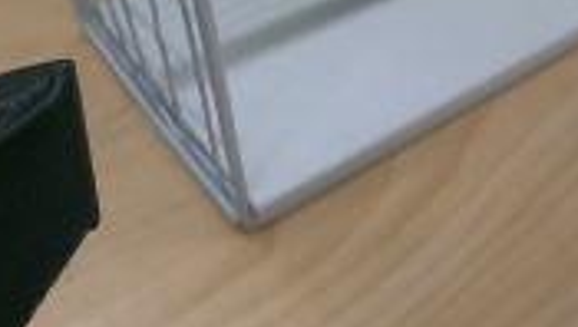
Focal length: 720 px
The actual distance between pixel 401,84 and pixel 543,189 is close to 7.0 centimeters.
The 3D distance between pixel 516,51 and pixel 348,229 comes to 11.0 centimeters.
The picture puts pixel 516,51 at a depth of 29.5 centimeters.
The range from the camera to pixel 401,84 is 28.7 centimeters.
The actual distance between pixel 282,259 and pixel 384,312 is close to 4.1 centimeters.
Pixel 348,229 lies at roughly 25.9 centimeters from the camera.
